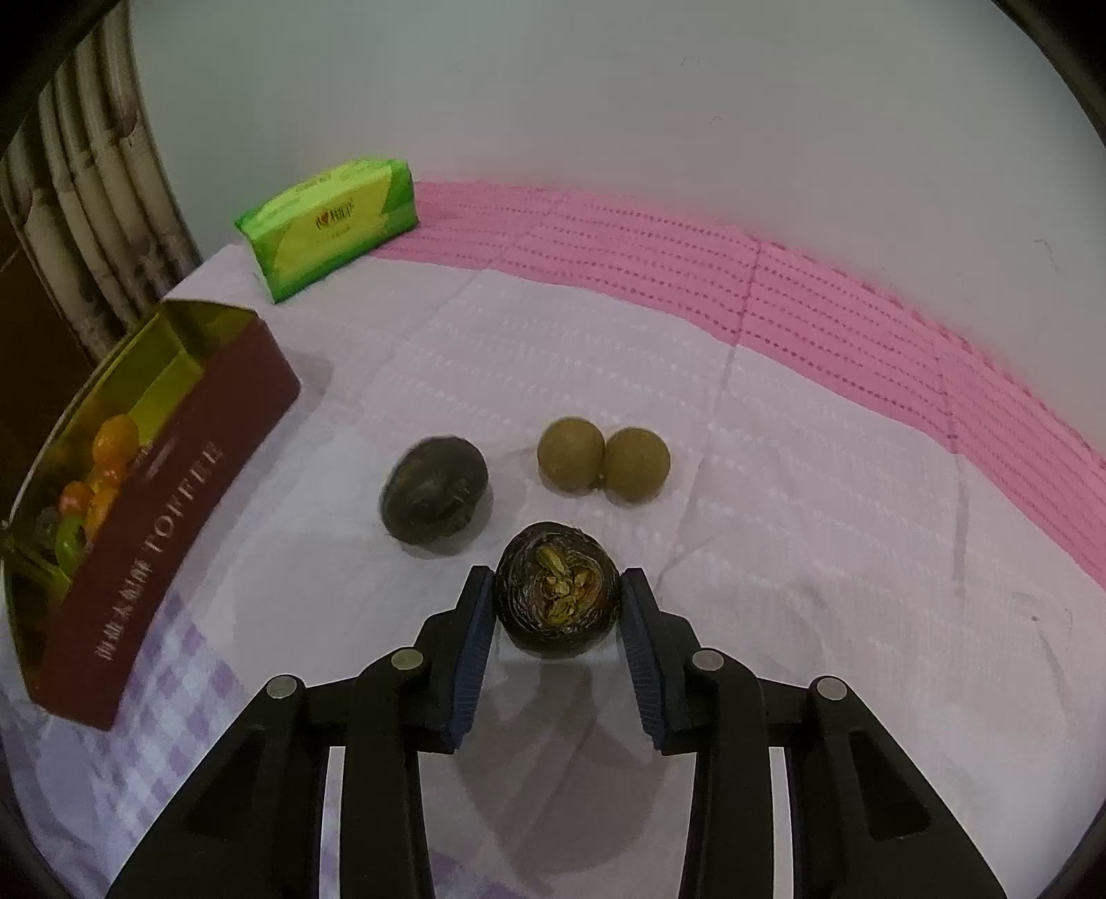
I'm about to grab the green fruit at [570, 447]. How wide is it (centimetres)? 2.3
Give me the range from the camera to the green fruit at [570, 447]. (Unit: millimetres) 144
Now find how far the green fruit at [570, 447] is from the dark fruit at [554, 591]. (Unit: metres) 0.055
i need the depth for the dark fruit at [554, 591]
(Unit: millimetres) 105
